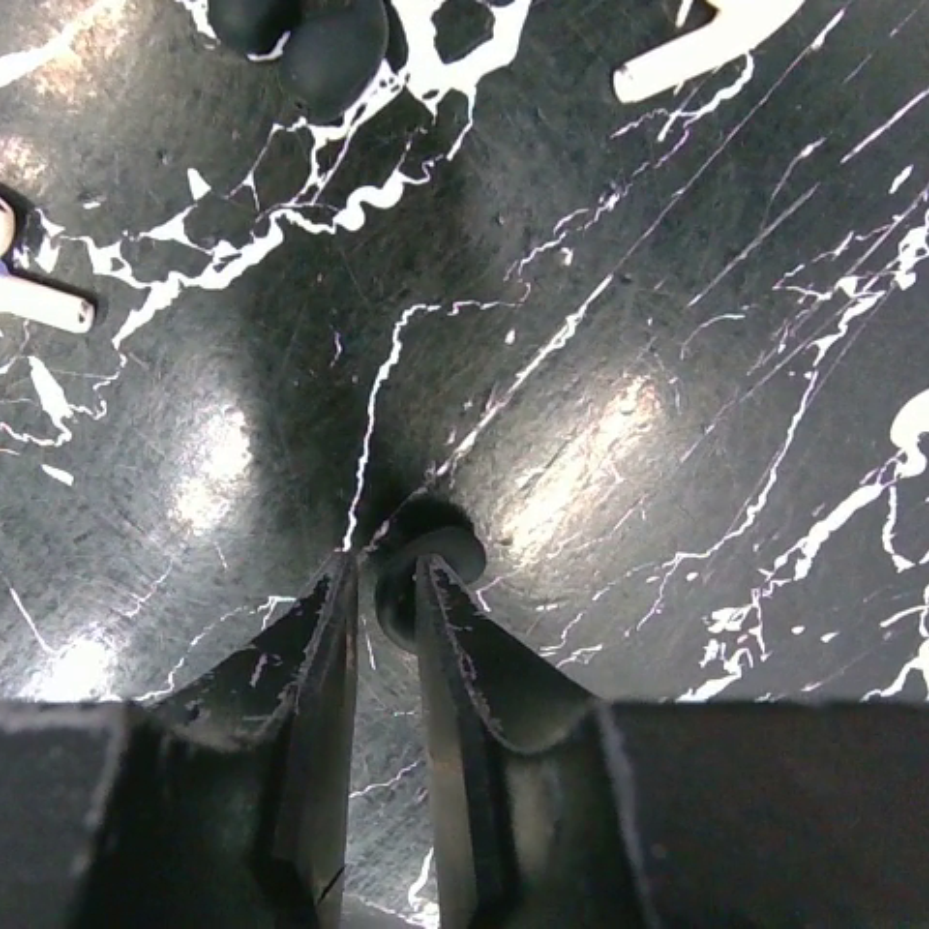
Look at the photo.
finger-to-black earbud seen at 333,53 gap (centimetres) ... 9.0
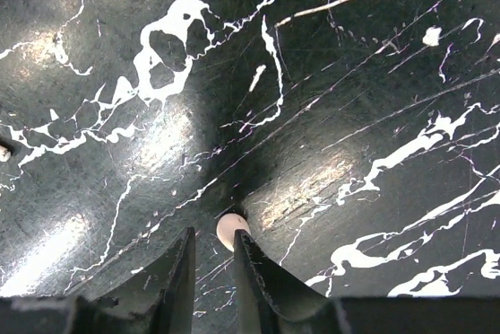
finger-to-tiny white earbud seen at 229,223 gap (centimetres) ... 1.5
